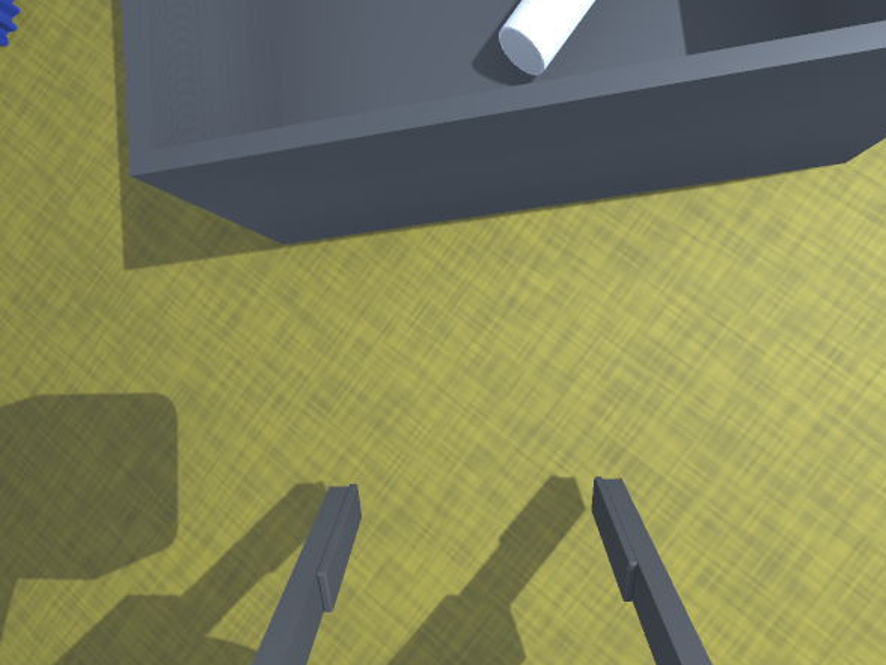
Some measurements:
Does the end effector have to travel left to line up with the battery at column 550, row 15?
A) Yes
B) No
B) No
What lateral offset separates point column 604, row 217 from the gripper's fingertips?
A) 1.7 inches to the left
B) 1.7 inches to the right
B) 1.7 inches to the right
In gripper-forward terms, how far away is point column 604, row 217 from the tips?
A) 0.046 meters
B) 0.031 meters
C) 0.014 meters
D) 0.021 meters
A) 0.046 meters
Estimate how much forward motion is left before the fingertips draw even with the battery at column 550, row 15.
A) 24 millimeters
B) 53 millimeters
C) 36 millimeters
B) 53 millimeters
